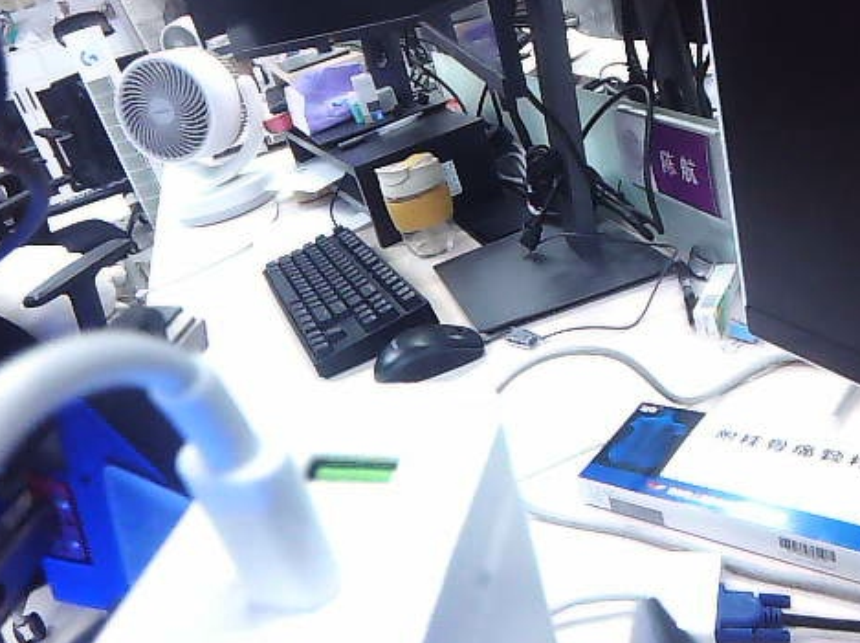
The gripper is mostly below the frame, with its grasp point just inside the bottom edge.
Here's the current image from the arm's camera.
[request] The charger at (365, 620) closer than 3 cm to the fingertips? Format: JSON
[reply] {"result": true}
